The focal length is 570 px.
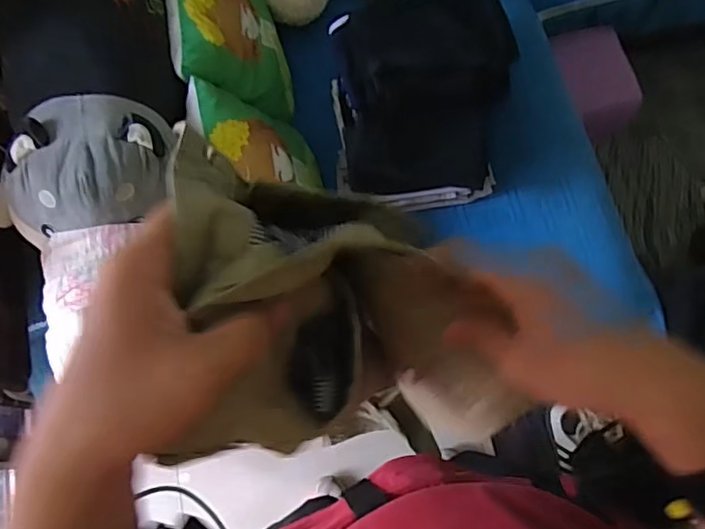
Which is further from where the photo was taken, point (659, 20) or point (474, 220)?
point (659, 20)

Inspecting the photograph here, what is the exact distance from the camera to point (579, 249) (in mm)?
1143

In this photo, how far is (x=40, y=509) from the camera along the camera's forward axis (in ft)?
0.761

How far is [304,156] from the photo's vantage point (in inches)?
44.75

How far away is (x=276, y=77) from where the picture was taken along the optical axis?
47.55 inches

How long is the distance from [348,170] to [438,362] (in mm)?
806

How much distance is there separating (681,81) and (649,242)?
478mm

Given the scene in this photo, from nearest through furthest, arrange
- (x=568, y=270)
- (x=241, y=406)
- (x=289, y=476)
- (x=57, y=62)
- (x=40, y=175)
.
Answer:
(x=241, y=406) < (x=40, y=175) < (x=57, y=62) < (x=568, y=270) < (x=289, y=476)

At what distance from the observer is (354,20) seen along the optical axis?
1.040m

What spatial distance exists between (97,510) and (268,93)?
105.3 centimetres

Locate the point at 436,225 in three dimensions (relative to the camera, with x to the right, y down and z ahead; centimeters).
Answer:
(16.7, -7.8, 114.4)

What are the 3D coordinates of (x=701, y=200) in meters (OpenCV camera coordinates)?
(1.002, -0.181, 1.646)

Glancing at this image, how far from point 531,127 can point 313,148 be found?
476 mm

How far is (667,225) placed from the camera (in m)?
1.647

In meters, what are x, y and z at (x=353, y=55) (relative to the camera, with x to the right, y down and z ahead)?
(0.002, -0.392, 1.090)

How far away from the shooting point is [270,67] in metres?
1.199

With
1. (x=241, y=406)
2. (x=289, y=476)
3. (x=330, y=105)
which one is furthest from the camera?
(x=289, y=476)

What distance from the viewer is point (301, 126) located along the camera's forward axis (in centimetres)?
126.9

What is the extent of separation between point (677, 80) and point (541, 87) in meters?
0.656

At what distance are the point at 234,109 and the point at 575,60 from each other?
94.3cm

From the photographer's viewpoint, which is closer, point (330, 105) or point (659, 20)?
point (330, 105)

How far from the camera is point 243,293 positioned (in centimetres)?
25.1

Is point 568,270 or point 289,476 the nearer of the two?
point 568,270
